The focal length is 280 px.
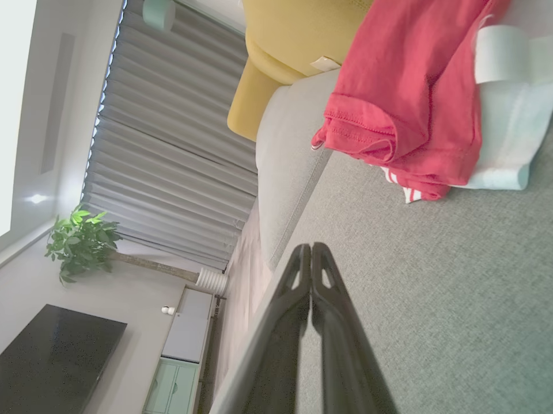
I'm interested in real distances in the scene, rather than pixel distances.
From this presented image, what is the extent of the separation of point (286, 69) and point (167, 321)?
9.240 ft

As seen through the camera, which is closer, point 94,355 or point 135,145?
point 94,355

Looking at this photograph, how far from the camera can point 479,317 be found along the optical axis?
0.125 metres

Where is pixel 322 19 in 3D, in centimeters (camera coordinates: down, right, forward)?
(-36.9, 9.2, 57.4)

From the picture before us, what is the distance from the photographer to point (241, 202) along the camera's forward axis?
4.150 metres

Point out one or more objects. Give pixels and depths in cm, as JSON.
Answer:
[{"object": "dark screen", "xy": [37, 363], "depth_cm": 220.8}, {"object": "low cabinet", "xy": [181, 356], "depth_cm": 239.6}, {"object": "green potted plant", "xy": [80, 242], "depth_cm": 322.7}]

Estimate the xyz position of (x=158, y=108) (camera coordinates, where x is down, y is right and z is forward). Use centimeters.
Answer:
(-117.5, -140.5, 367.0)

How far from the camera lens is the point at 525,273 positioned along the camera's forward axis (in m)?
0.113

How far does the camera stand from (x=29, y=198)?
347.6cm

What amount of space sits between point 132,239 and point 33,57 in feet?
7.659

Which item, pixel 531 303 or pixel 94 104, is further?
pixel 94 104

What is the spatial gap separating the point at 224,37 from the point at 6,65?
6.620 feet

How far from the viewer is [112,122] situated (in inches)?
145.99

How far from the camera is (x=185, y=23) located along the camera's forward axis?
11.093ft

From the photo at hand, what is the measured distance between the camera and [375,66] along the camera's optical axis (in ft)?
0.654

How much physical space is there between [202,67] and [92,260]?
2.528 m

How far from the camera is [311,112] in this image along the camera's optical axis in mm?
777

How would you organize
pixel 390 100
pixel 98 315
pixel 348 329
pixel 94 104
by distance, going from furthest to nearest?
1. pixel 94 104
2. pixel 98 315
3. pixel 390 100
4. pixel 348 329
